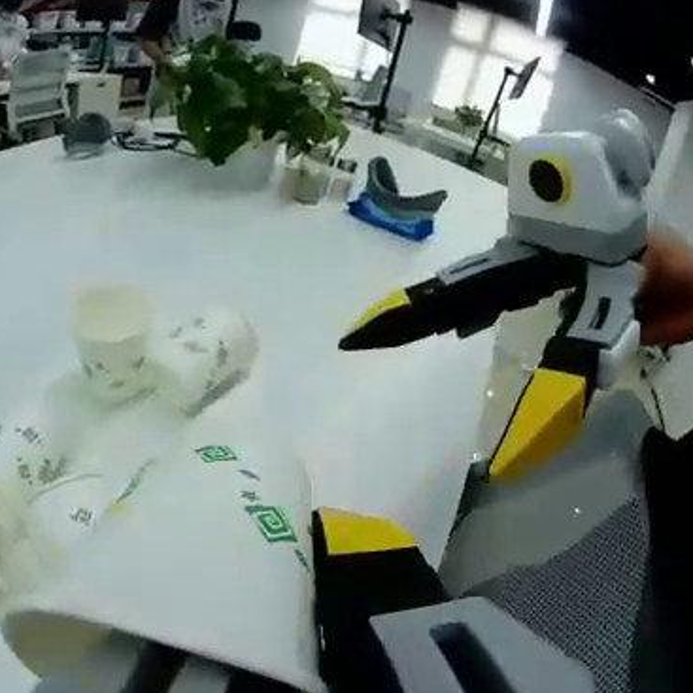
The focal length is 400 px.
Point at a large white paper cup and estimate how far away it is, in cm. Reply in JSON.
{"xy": [202, 357], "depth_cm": 32.2}
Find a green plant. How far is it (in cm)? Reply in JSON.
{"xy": [236, 97], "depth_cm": 61.8}
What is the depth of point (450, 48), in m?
4.186
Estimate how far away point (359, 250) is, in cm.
66.8
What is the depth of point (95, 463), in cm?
27.1
